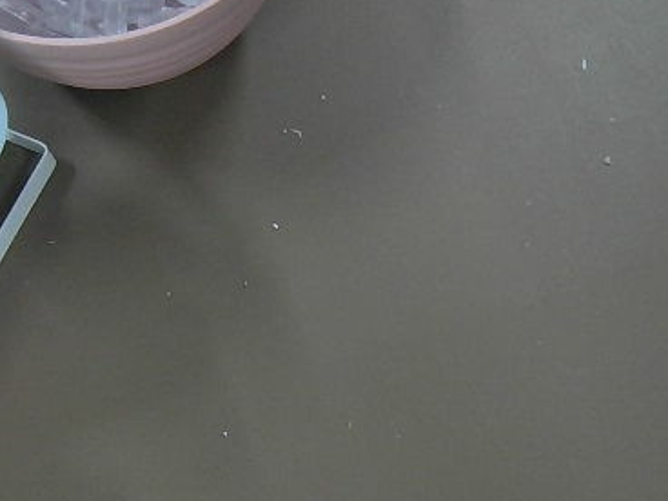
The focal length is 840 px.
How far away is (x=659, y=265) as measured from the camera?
0.436 meters

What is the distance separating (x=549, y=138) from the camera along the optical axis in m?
0.463

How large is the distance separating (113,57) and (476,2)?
217 mm

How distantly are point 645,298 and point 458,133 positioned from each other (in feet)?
0.433

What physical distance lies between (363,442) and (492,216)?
13.7cm

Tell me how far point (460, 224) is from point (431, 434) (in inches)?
4.43

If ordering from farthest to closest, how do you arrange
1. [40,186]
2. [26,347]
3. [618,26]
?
1. [618,26]
2. [40,186]
3. [26,347]

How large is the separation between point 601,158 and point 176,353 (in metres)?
0.247

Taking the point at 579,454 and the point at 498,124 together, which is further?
the point at 498,124

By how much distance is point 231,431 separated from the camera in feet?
1.320

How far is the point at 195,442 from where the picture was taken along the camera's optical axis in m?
0.400

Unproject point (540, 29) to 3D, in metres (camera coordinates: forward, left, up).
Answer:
(0.488, -0.117, 0.124)

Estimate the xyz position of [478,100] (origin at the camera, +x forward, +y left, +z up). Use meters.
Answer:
(0.471, -0.079, 0.082)

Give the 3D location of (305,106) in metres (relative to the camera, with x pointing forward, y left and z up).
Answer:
(0.469, 0.015, 0.078)

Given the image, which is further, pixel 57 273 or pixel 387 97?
pixel 387 97

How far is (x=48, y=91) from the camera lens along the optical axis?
0.472 meters

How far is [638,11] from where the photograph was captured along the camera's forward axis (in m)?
0.494

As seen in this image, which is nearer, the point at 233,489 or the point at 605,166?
the point at 233,489

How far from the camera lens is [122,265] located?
1.423 ft

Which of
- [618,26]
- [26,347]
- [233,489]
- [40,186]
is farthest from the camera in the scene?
[618,26]

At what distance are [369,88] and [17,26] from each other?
182mm

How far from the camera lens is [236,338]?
420 mm

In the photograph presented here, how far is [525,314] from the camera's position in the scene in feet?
1.395
